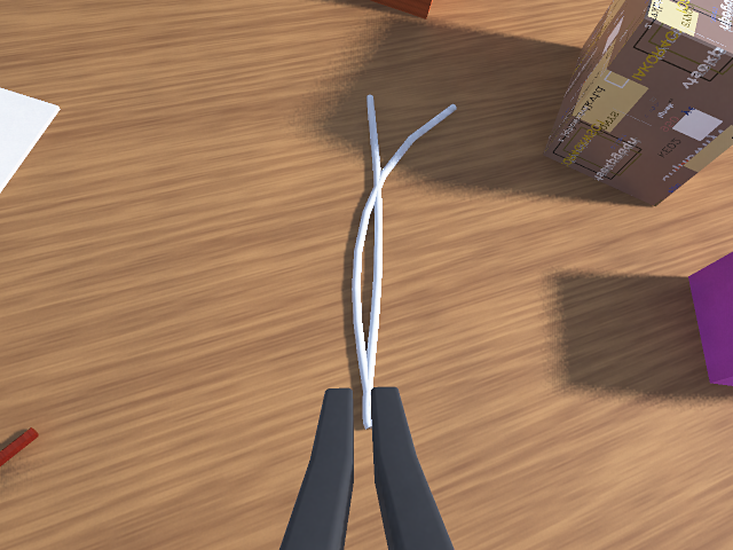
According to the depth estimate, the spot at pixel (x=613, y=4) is 27.8 cm from the camera.
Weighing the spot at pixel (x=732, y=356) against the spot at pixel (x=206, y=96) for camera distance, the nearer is the spot at pixel (x=732, y=356).
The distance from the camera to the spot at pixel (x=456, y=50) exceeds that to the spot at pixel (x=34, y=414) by 11.1 cm.
